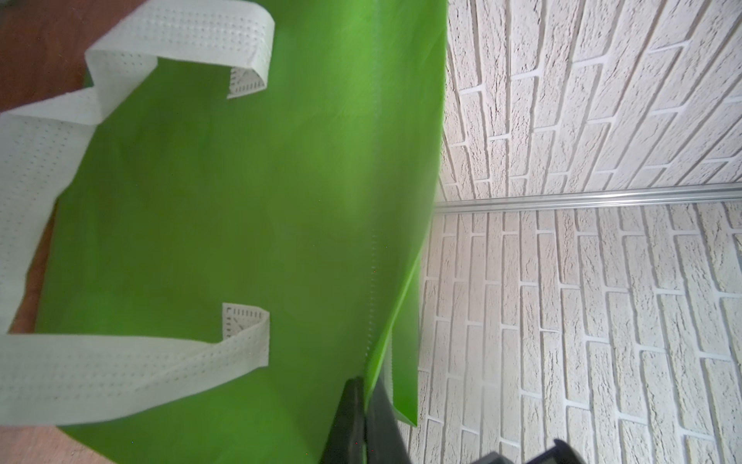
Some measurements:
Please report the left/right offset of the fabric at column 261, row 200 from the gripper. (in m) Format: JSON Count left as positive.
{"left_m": 0.044}

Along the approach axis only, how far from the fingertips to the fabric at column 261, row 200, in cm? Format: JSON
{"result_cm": 4.2}

